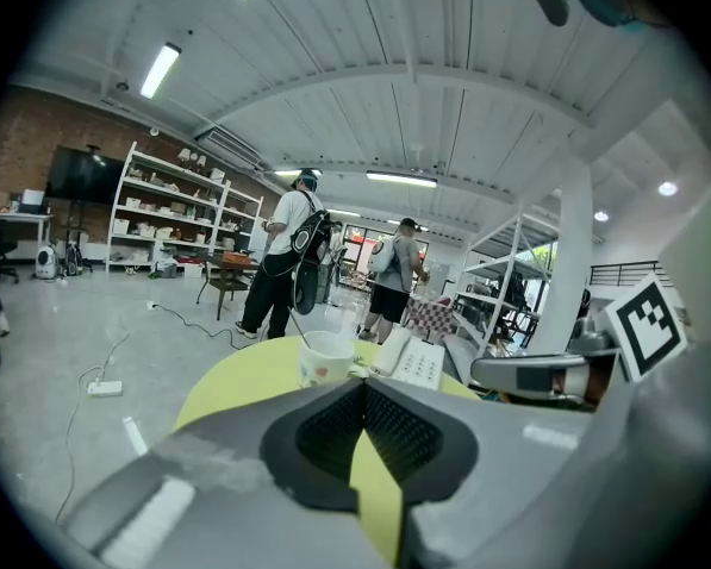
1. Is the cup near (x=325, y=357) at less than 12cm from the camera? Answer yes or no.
no
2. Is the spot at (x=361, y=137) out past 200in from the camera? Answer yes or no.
no
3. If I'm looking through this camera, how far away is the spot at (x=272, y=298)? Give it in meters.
1.469
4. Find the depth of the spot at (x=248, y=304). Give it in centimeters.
146.0
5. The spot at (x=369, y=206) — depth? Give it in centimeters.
442.7
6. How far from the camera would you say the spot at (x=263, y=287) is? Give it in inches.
55.5
